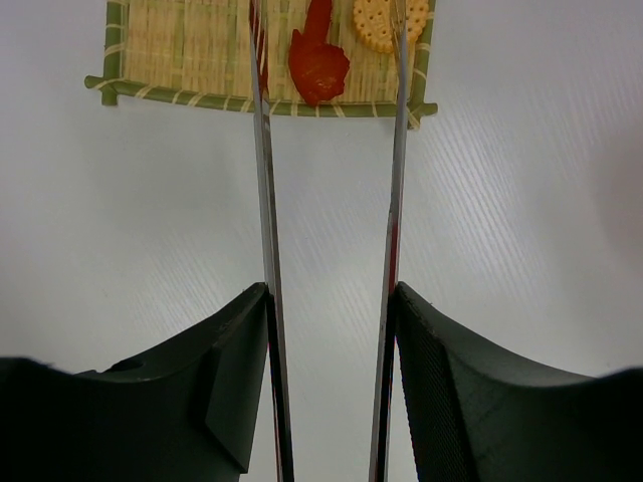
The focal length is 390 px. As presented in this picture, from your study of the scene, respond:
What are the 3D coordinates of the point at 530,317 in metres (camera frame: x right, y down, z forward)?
(0.159, 0.059, 0.304)

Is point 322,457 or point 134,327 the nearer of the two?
point 134,327

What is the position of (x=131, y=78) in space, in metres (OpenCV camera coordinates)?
(-0.128, -0.106, 0.254)

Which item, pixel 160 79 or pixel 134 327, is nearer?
pixel 160 79

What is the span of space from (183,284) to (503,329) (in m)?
0.251

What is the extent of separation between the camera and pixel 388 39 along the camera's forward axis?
246 millimetres

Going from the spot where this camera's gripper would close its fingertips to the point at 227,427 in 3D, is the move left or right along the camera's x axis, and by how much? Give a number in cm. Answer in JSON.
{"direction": "left", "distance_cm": 2.4}

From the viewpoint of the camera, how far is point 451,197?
28.5 centimetres

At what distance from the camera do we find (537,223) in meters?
0.289

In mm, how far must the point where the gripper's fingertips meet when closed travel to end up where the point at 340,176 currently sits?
149

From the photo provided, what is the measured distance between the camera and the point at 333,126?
0.276m

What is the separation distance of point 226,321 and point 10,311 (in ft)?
0.988

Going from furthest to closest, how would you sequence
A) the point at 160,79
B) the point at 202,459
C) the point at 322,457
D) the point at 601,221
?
the point at 322,457 → the point at 601,221 → the point at 160,79 → the point at 202,459

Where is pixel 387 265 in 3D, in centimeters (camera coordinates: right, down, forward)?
(4.6, 1.8, 29.5)

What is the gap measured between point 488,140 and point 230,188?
0.188 meters

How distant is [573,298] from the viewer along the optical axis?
11.84 inches

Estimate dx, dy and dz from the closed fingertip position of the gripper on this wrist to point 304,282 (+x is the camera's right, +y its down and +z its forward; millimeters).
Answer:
(-17, 12, 149)

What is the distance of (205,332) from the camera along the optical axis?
0.096m

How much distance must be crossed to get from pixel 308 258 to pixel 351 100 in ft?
0.379

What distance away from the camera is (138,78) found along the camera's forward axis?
10.04 inches

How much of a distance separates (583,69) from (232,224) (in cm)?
27.0

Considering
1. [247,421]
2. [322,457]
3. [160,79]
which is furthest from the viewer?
[322,457]

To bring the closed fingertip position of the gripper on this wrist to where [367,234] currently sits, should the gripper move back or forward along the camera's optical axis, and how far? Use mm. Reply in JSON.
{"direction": "forward", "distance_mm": 142}

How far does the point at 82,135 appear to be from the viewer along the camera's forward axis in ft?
0.912

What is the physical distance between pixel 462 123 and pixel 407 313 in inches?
7.88

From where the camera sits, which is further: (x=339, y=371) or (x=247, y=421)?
(x=339, y=371)

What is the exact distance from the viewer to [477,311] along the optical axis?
0.303m
